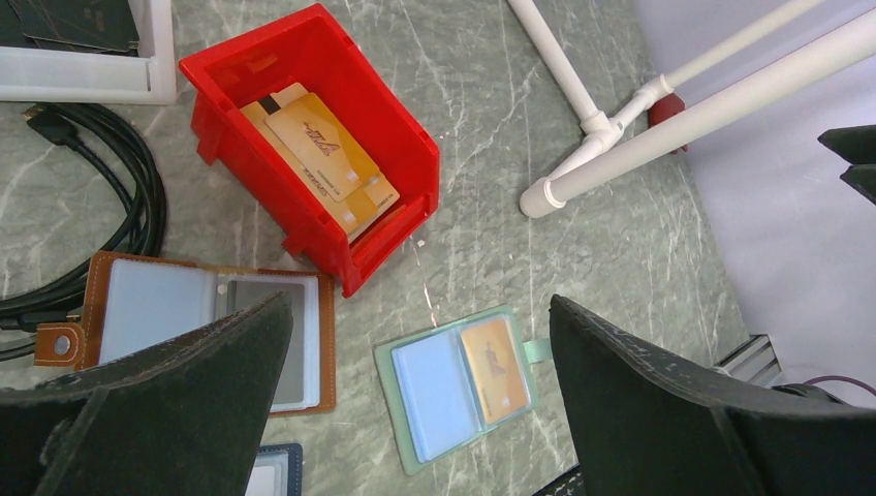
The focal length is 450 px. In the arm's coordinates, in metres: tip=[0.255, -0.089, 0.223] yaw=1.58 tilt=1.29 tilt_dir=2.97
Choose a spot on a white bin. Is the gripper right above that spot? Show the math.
White bin: pixel (43, 74)
Spot straight below the gripper: (268, 360)
Offset right in the picture ≈ -0.156 m
Offset up in the picture ≈ 0.144 m
Picture right, in the arm's axes = (cos(yaw), sin(yaw)) = (cos(1.58), sin(1.58)) = (-0.009, 1.000)
Picture up, in the arm's axes = (-sin(yaw), cos(yaw)) = (-1.000, -0.009)
Move = offset right × picture right + offset up × picture up = -0.156 × (-0.009, 1.000) + 0.144 × (-1.000, -0.009) = (-0.143, -0.157) m
Target = tip + move = (0.255, -0.089) + (-0.143, -0.157) = (0.112, -0.246) m
Distance to move = √((-0.143)² + (-0.157)²) = 0.212 m
Lined up (within 0.02 m)? 0.212 ≥ 0.02, so no
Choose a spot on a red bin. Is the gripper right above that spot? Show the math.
Red bin: pixel (300, 51)
Spot straight below the gripper: (268, 360)
Offset right in the picture ≈ -0.020 m (as if seen from straight overhead; perspective puts the point's pixel right of the landing spot)
Offset up in the picture ≈ 0.226 m
Picture right, in the arm's axes = (cos(yaw), sin(yaw)) = (cos(1.58), sin(1.58)) = (-0.009, 1.000)
Picture up, in the arm's axes = (-sin(yaw), cos(yaw)) = (-1.000, -0.009)
Move = offset right × picture right + offset up × picture up = -0.020 × (-0.009, 1.000) + 0.226 × (-1.000, -0.009) = (-0.226, -0.022) m
Target = tip + move = (0.255, -0.089) + (-0.226, -0.022) = (0.029, -0.111) m
Distance to move = √((-0.226)² + (-0.022)²) = 0.227 m
Lined up (within 0.02 m)? 0.227 ≥ 0.02, so no
